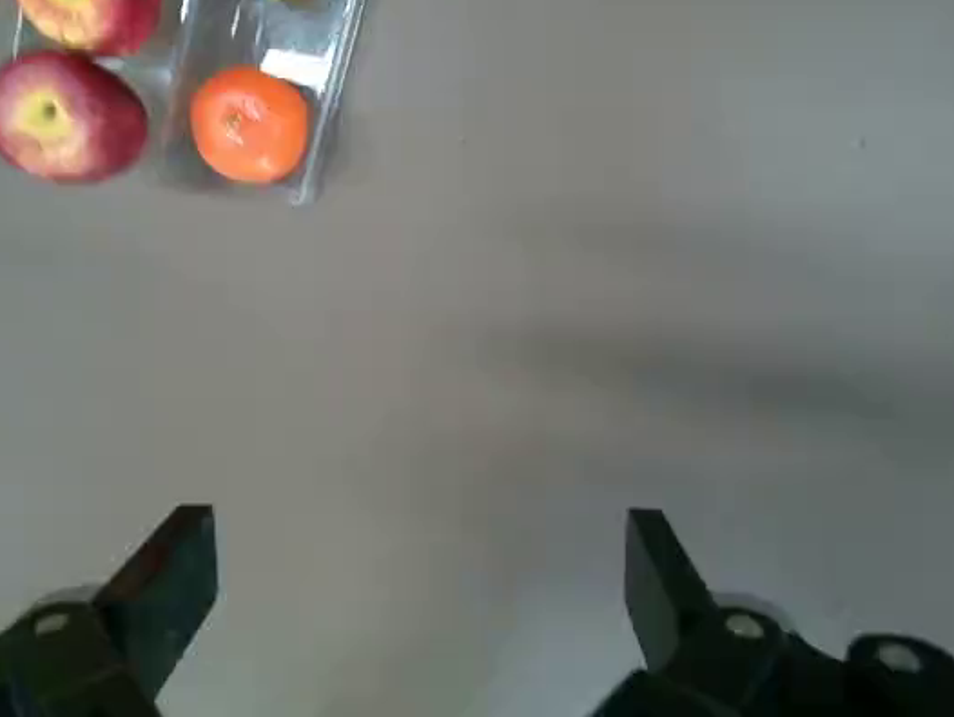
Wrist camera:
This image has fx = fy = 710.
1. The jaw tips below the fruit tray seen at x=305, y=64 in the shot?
Yes.
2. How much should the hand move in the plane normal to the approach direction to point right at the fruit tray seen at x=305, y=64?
Just 112 millimetres to the left and 169 millimetres up.
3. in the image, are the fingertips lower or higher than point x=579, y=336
The fingertips are lower in the image.
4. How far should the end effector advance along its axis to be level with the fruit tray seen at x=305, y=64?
378 millimetres forward.
